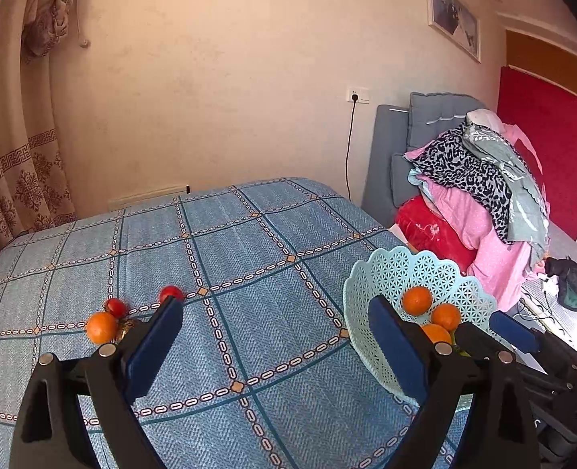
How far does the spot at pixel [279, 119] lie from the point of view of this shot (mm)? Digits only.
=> 1124
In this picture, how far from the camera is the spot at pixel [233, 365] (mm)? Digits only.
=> 216
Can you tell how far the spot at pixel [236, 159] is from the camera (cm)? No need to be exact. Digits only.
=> 114
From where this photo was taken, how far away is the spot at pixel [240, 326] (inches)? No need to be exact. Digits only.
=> 10
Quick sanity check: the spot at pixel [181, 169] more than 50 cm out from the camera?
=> yes
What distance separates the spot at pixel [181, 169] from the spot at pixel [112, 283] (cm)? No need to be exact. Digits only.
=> 89
